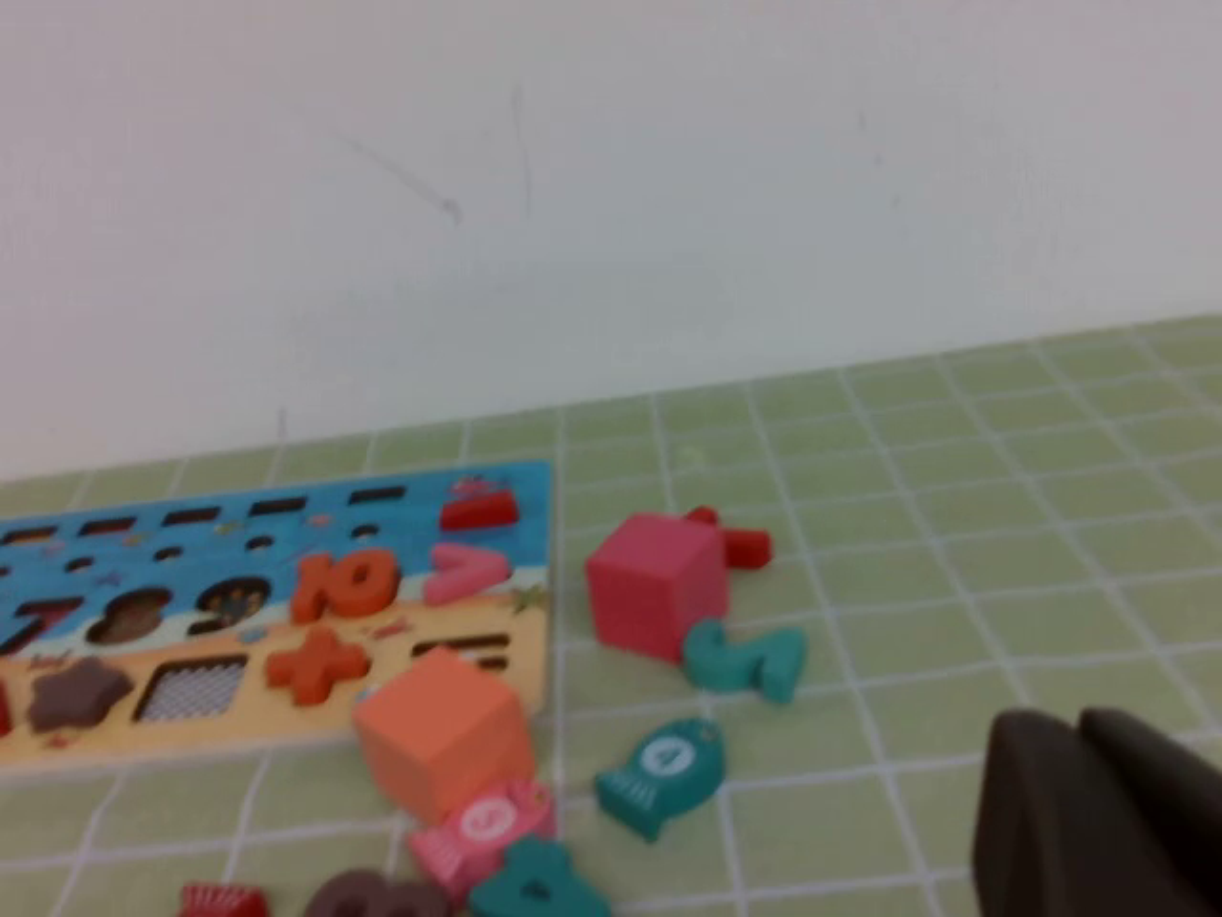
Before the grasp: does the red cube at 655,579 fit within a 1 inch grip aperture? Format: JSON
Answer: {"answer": false}
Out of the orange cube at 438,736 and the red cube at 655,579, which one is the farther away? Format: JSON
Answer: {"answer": "red cube"}
